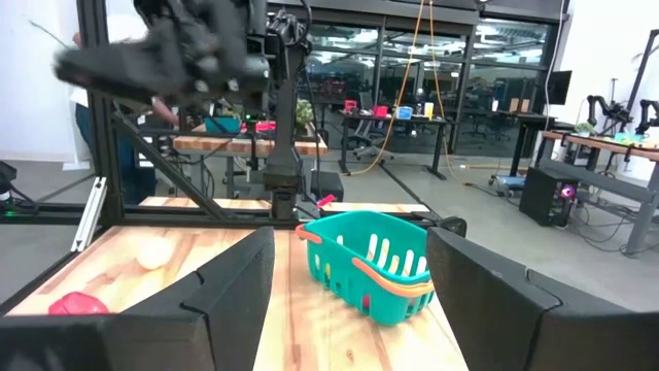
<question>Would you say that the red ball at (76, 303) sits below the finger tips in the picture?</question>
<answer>Yes.</answer>
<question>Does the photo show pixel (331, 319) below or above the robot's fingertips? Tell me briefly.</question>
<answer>Pixel (331, 319) appears below the robot's fingertips in the photo.</answer>
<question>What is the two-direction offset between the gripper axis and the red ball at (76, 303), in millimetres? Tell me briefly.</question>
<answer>Approximately 309 mm left and 212 mm down.</answer>
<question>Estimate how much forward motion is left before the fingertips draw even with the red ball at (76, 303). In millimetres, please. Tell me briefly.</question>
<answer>218 mm more.</answer>
